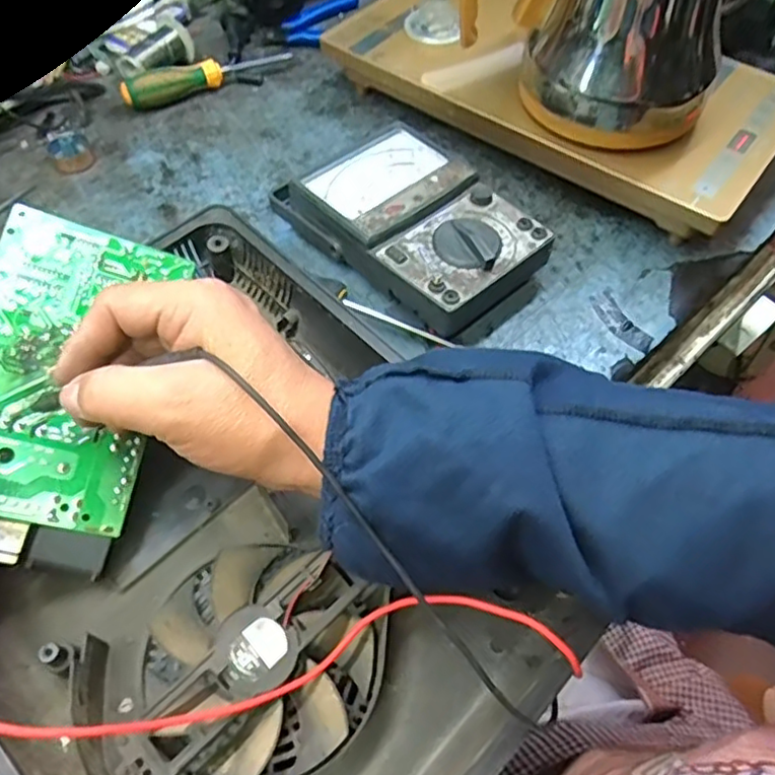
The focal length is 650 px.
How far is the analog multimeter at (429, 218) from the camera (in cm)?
47.9
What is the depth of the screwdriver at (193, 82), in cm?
60.1
